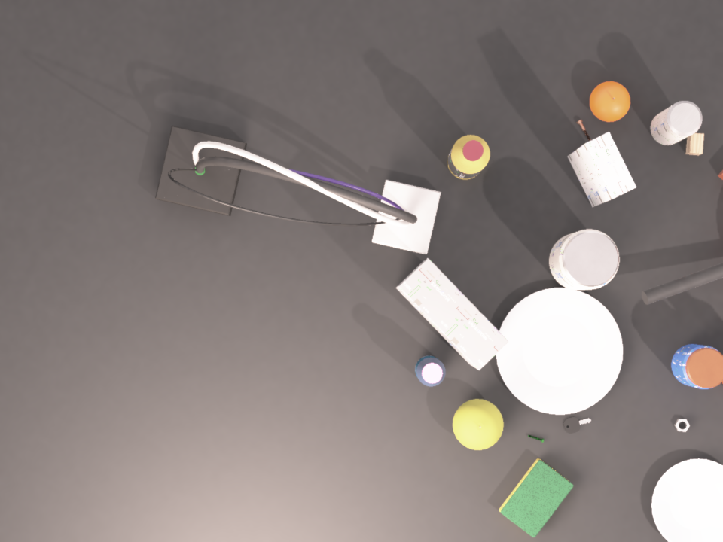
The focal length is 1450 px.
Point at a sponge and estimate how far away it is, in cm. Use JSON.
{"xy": [535, 497], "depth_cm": 225.3}
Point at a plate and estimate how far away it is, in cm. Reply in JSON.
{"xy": [690, 502], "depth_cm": 227.4}
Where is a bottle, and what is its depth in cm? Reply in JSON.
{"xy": [430, 370], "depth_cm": 216.1}
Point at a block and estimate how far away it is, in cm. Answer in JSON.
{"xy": [695, 144], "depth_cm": 226.1}
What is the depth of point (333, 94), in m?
2.294
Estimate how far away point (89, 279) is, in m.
2.289
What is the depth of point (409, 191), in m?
2.258
